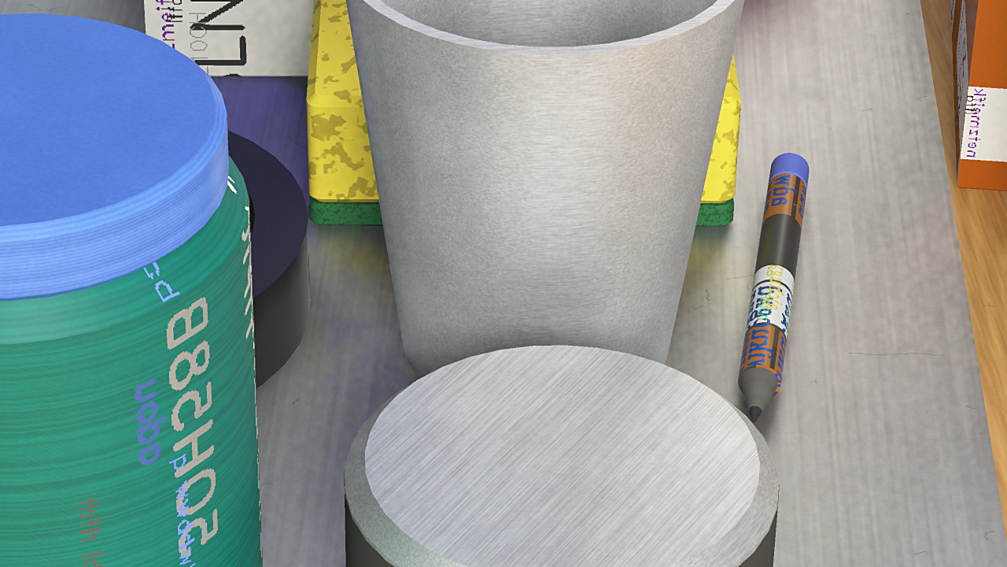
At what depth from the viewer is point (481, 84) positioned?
0.603 m

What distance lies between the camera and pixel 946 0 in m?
0.826

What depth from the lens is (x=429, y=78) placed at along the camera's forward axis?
23.94 inches

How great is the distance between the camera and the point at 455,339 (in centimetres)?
65.2

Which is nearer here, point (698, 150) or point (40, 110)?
point (40, 110)

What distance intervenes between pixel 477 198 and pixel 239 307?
95 mm

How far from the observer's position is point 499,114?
0.606 meters

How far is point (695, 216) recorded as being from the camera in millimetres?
653

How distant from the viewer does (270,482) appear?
64.0 centimetres

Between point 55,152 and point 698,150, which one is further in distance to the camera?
point 698,150

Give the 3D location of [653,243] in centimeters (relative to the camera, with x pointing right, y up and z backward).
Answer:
(3.2, 0.8, -63.9)

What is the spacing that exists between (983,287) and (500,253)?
138mm

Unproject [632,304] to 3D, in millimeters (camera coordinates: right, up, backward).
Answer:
(28, -4, -647)

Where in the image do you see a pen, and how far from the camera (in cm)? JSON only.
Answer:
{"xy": [773, 283], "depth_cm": 68.9}

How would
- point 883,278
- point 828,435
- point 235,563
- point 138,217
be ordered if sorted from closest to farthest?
point 138,217, point 235,563, point 828,435, point 883,278

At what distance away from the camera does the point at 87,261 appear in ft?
1.661

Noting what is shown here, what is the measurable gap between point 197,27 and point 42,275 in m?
0.277

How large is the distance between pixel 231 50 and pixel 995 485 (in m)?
0.243
